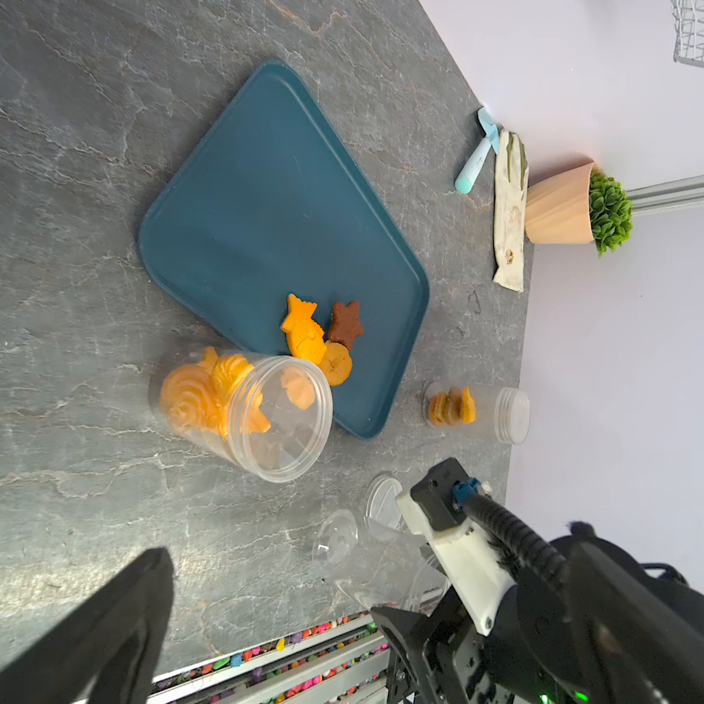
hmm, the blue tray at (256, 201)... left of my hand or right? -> left
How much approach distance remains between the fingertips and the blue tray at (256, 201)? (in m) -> ~0.285m
